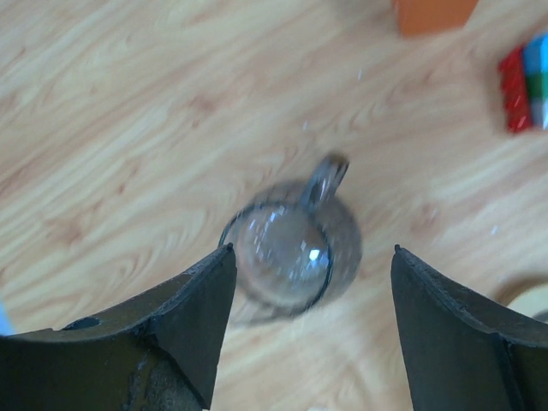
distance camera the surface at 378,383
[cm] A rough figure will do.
31 centimeters.
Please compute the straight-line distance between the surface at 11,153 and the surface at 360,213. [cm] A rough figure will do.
36 centimeters.
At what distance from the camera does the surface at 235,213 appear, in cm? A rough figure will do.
35 centimeters.
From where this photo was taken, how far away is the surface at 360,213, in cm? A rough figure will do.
32 centimeters.
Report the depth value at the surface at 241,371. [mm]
346 millimeters.
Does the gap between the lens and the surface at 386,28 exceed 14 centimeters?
Yes.
